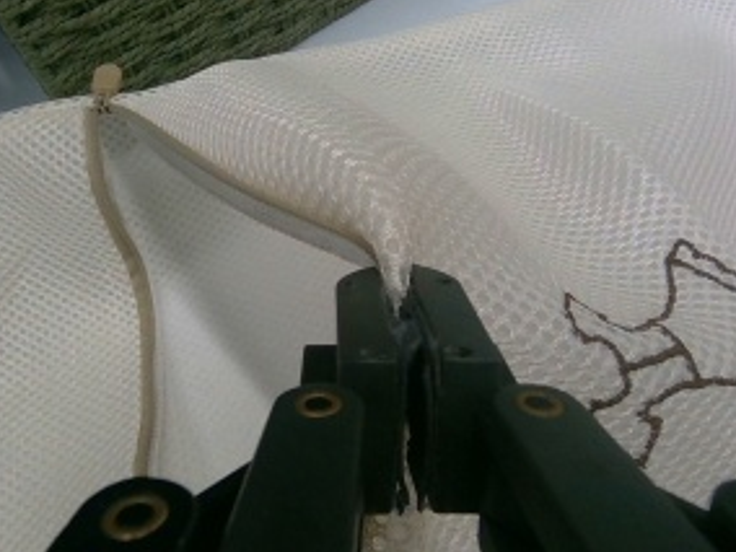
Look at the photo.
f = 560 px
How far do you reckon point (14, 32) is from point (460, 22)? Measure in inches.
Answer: 7.8 inches or so.
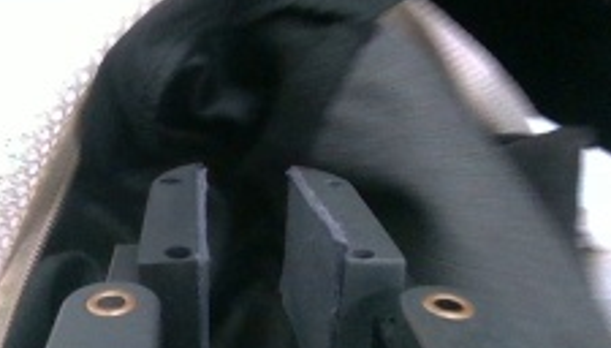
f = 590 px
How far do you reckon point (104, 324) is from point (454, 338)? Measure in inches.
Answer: 1.6 inches or so.
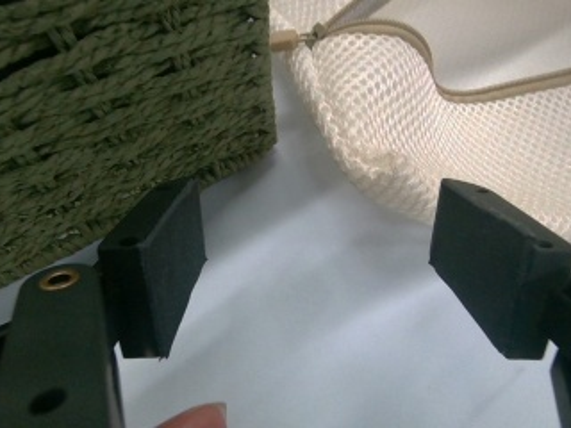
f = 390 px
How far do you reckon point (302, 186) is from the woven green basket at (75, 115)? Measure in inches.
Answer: 3.4 inches or so.
